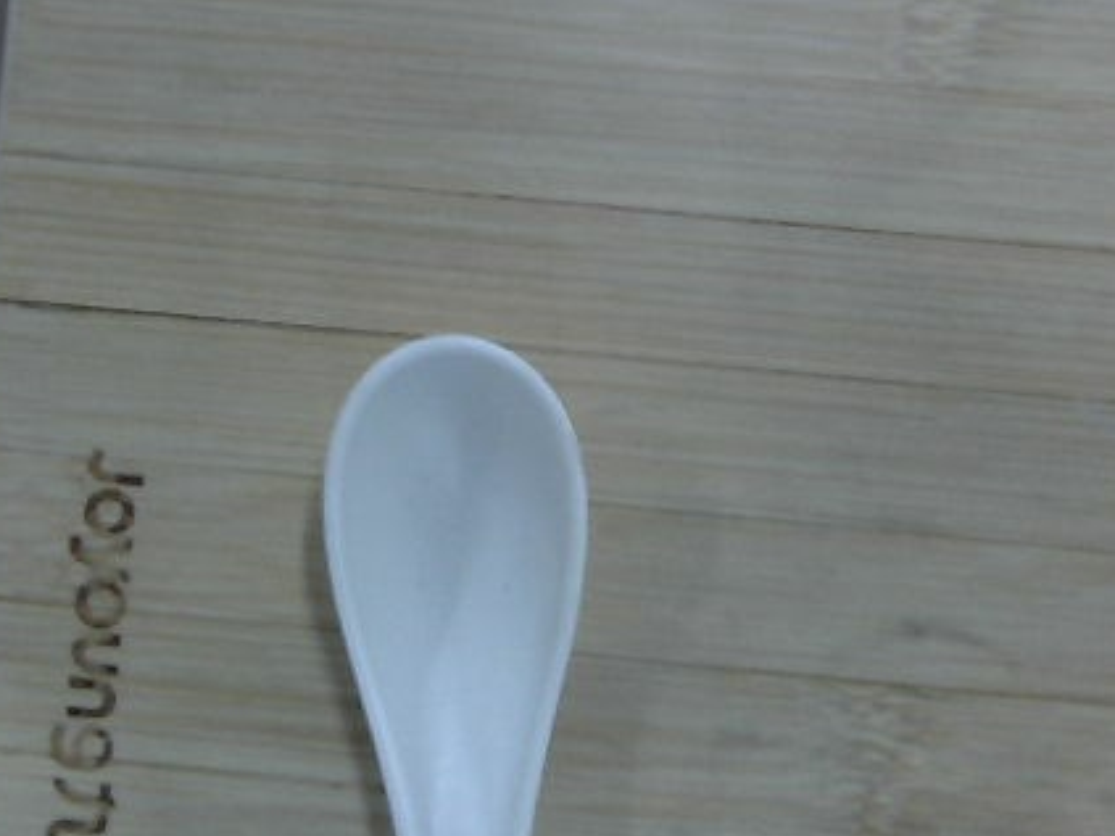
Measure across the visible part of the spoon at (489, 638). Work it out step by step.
True span ~ 3.2 cm
Opposite edges: (346, 638), (570, 638)
Apparent span = 570 - 346 = 224 px
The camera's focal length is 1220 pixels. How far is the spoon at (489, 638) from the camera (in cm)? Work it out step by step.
Depth = focal length * true span / apparent span = 1220 * 3.2 / 224 = 17.4 cm
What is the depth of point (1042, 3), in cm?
18.5
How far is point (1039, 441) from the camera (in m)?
0.18
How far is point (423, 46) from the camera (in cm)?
18.6
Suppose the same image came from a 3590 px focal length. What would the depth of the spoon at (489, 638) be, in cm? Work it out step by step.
Depth = focal length * true span / apparent span = 3590 * 3.2 / 224 = 51.3 cm
